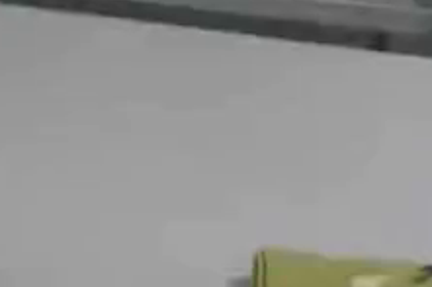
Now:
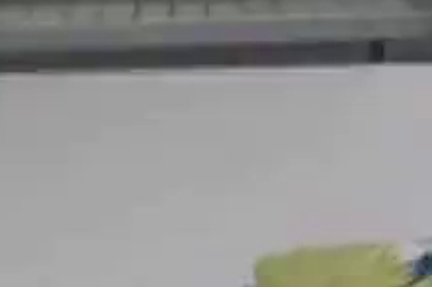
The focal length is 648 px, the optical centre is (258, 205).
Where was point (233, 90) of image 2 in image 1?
[224, 54]
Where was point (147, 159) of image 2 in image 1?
[126, 105]
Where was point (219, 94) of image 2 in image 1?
[210, 56]
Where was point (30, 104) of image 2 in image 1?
[22, 37]
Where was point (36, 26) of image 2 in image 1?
out of view
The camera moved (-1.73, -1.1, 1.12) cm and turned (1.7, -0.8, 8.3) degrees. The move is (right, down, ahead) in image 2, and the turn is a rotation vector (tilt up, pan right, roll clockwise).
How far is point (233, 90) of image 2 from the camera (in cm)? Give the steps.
Same point in image 1: (224, 54)
Lens distortion: small
Corrected for the turn = (224, 54) rotated by (-1.7, 0.8, -8.3) degrees = (213, 80)
Parallax in x = 213 - 233 = -20 px
Pixels from centre = 213 - 258 = -45 px
Depth = (focal length * move right - pixels from centre * move ahead) / parallax = (648 * (-1.73) - (-45) * 1.12) / (-20) = (-1121.04 - (-50.4)) / (-20) = -1070.64 / (-20) = 53.5 cm
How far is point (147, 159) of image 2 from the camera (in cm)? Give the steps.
Same point in image 1: (126, 105)
Lens distortion: small
Corrected for the turn = (126, 105) rotated by (-1.7, 0.8, -8.3) degrees = (124, 144)
Parallax in x = 124 - 147 = -23 px
Pixels from centre = 124 - 258 = -134 px
Depth = (focal length * move right - pixels from centre * move ahead) / parallax = (648 * (-1.73) - (-134) * 1.12) / (-23) = (-1121.04 - (-150.08)) / (-23) = -970.96 / (-23) = 42.2 cm
